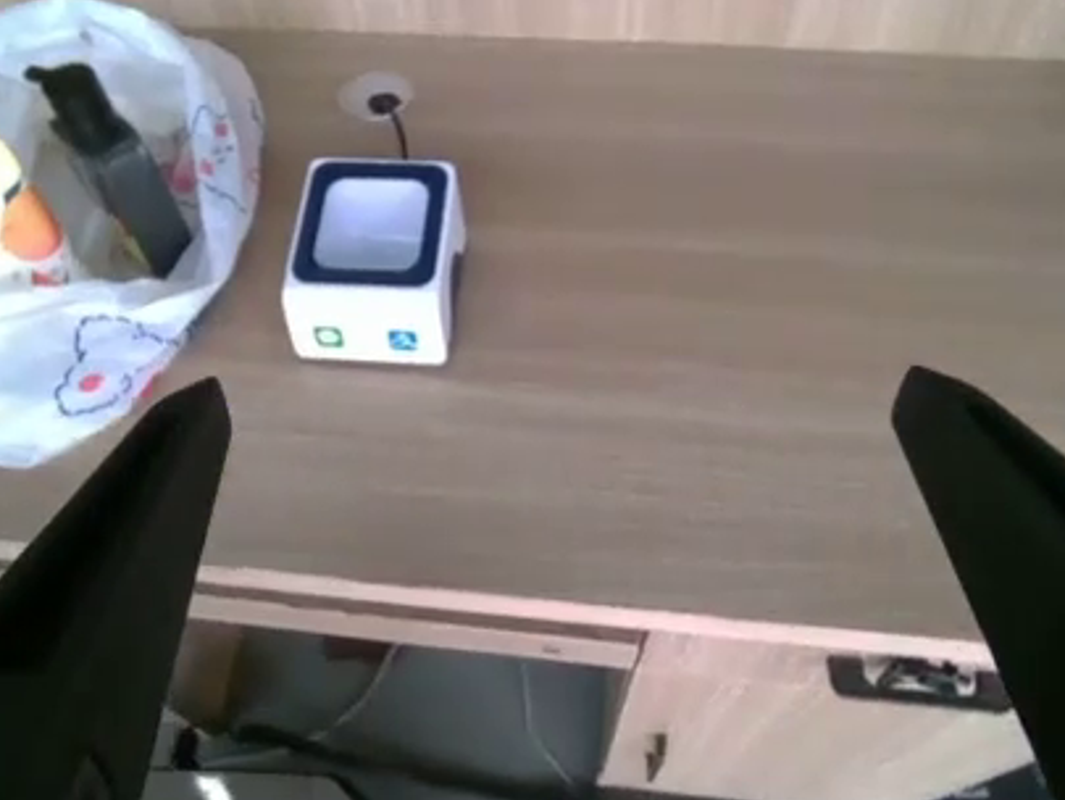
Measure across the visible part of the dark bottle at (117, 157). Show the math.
Real span ≈ 4.1 cm
Edge pixels: (84, 180), (141, 142)
Apparent span = √((141 - 84)² + (180 - 142)²) = 69 px
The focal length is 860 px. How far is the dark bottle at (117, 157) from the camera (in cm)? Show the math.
Depth = focal length × real span / apparent span = 860 × 4.1 / 69 = 51.1 cm
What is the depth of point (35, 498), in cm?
49.8
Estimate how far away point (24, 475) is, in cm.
50.6
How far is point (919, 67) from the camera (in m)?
0.660
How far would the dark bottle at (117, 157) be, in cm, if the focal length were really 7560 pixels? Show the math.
Depth = focal length × real span / apparent span = 7560 × 4.1 / 69 = 449.2 cm
